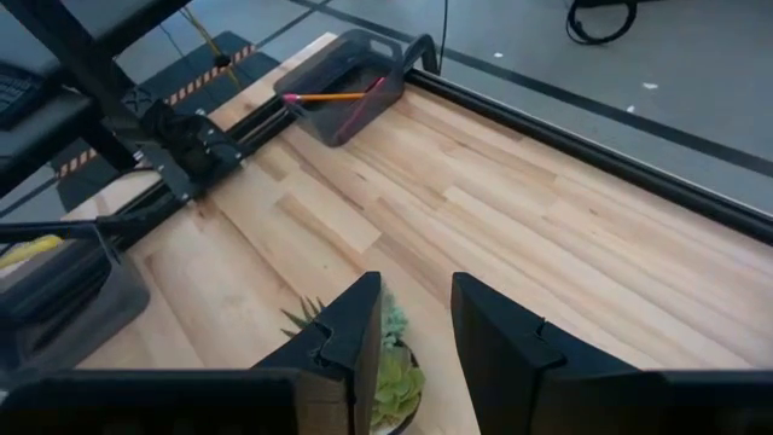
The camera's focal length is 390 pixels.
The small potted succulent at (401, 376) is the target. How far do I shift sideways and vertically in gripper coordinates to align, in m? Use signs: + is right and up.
0.005, -0.192

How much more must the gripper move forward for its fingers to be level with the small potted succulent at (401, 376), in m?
0.177

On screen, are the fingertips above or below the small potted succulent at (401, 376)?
above

